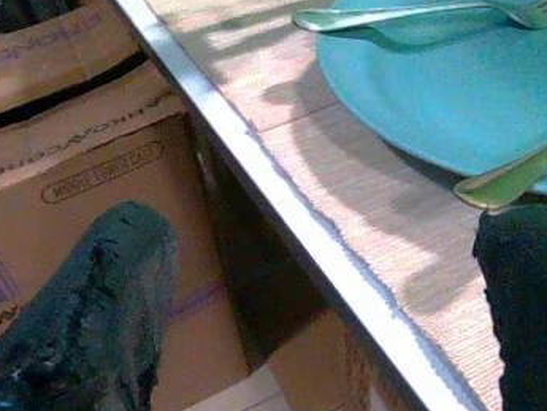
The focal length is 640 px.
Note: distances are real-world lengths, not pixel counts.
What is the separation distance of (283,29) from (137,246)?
342mm

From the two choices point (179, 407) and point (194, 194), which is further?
point (179, 407)

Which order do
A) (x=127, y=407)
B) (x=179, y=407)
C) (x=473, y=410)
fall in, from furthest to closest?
(x=179, y=407) > (x=473, y=410) > (x=127, y=407)

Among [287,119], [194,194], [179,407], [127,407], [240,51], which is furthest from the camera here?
[179,407]

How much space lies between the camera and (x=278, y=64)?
378 millimetres

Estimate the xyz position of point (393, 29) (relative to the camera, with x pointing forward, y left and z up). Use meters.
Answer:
(0.342, -0.065, 0.095)

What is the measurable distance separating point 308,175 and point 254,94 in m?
0.08

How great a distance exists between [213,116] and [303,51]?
0.236 feet

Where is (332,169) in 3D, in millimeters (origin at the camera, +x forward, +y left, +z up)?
(300, -28, 17)

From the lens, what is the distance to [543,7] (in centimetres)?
35.2

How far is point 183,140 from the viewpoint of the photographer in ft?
2.18

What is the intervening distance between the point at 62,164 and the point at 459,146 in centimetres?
44.6

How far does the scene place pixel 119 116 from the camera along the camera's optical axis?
2.179 feet

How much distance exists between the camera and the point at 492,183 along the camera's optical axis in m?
0.22

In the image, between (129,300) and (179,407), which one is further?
(179,407)

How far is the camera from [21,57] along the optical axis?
0.81 metres

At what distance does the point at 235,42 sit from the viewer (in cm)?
40.9

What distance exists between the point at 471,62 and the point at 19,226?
1.584ft

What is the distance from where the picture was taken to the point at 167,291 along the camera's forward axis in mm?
100

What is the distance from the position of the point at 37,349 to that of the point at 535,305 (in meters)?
0.06

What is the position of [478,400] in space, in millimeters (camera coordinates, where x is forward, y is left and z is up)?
(207, -66, -63)

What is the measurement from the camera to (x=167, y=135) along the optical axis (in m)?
0.65

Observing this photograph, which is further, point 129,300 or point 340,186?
point 340,186
